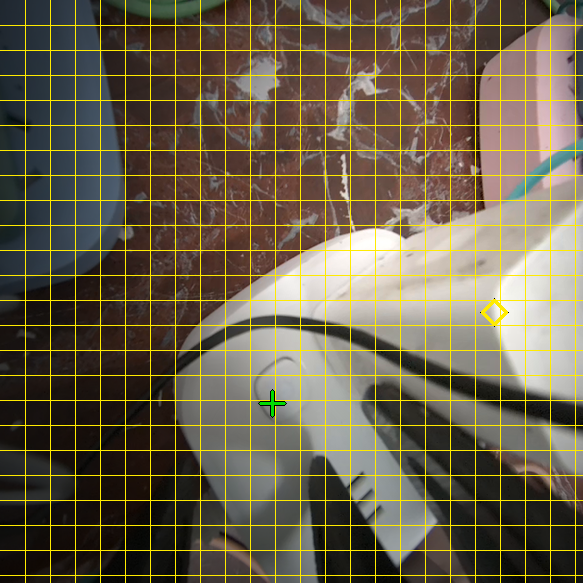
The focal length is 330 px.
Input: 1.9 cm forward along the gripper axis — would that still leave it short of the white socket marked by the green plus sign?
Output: no
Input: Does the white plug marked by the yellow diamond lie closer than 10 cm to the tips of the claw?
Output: yes
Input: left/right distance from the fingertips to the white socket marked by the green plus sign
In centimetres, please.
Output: right by 0.7 cm
